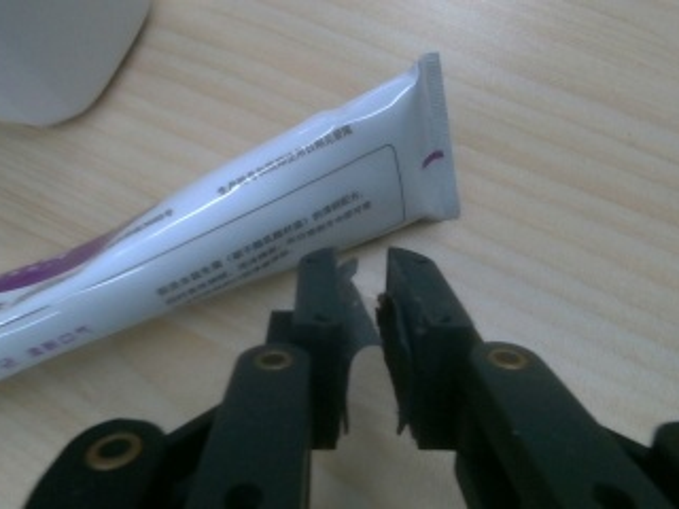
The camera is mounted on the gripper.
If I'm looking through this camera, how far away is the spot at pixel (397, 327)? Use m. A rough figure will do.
Somewhere near 0.09 m.
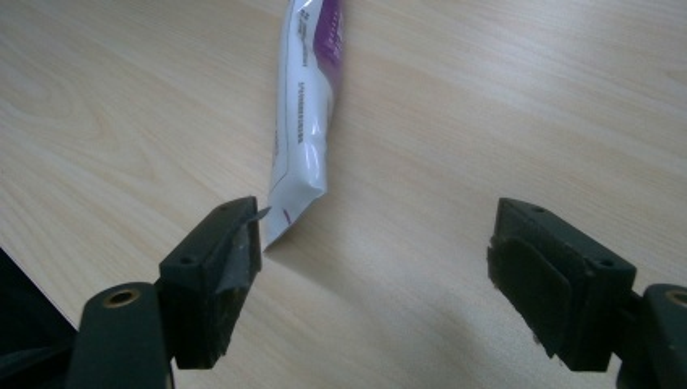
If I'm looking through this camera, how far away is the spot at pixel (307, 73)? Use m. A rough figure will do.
Somewhere near 0.15 m.
